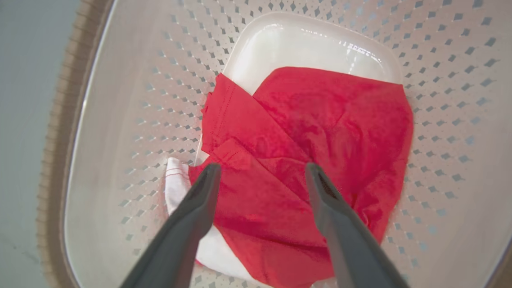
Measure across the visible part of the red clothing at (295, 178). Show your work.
Physical size ≈ 20.0 cm
Endpoints: (274, 286), (317, 70)
Apparent size = √((317 − 274)² + (286 − 70)²) = 220 px
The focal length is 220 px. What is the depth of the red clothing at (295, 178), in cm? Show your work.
Depth = focal length × physical size / apparent size = 220 × 20.0 / 220 = 20.0 cm
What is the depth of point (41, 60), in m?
0.270
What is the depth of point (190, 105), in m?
0.221
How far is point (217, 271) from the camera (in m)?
0.188
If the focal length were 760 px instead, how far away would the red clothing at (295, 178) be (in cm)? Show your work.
Depth = focal length × physical size / apparent size = 760 × 20.0 / 220 = 69.1 cm
